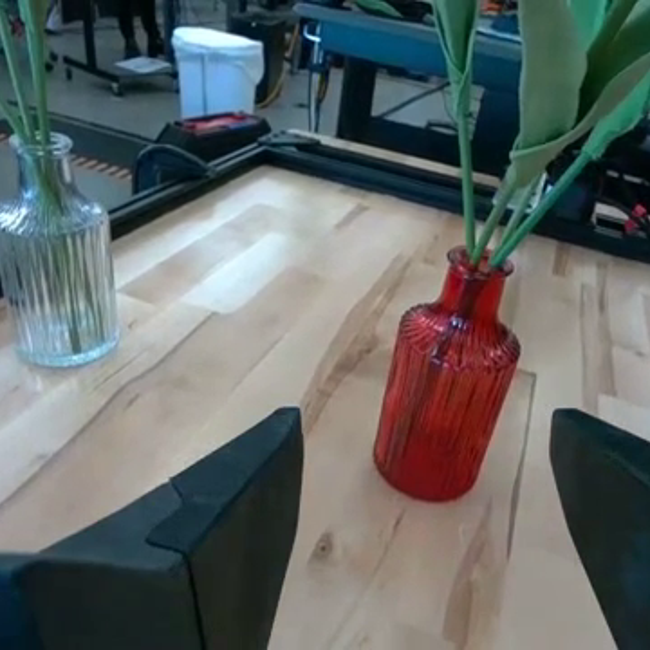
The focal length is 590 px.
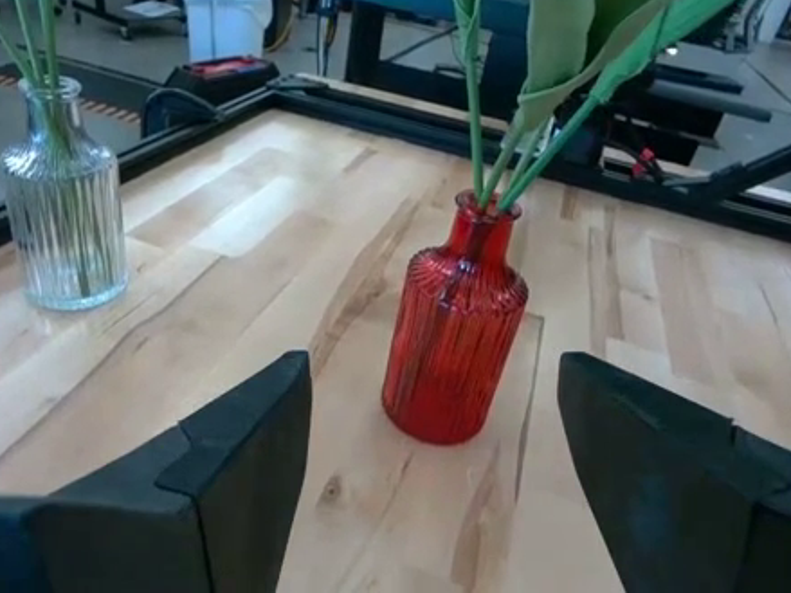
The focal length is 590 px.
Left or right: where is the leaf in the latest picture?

right

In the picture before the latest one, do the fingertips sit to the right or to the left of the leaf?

left

